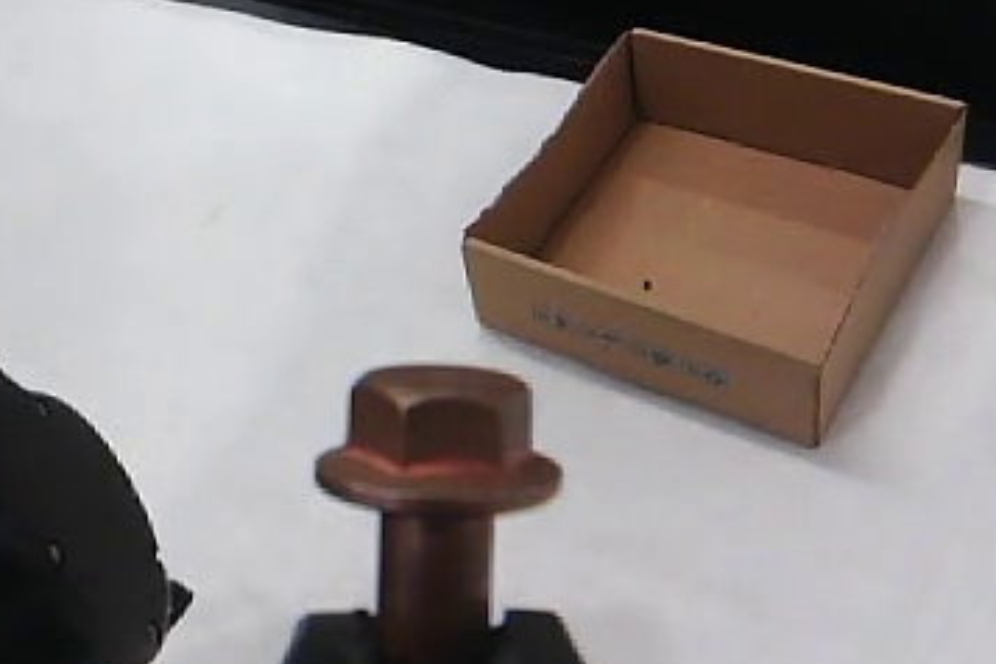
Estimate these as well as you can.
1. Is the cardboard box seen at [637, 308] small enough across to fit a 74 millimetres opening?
nope
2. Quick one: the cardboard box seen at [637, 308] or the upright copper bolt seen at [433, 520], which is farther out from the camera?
the cardboard box
